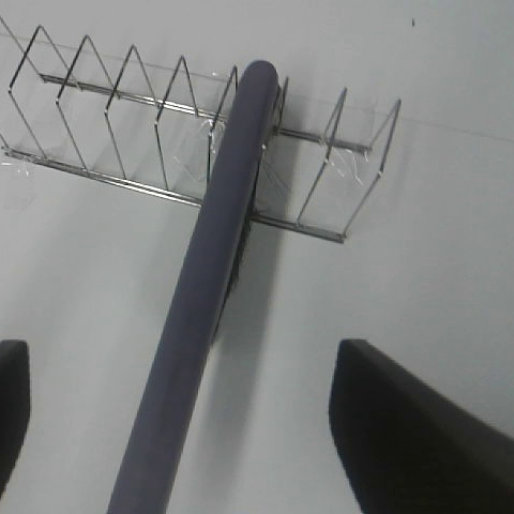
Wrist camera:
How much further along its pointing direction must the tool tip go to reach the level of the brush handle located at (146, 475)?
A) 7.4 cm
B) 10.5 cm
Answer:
B
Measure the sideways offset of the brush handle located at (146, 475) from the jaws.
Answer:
left: 1.5 cm
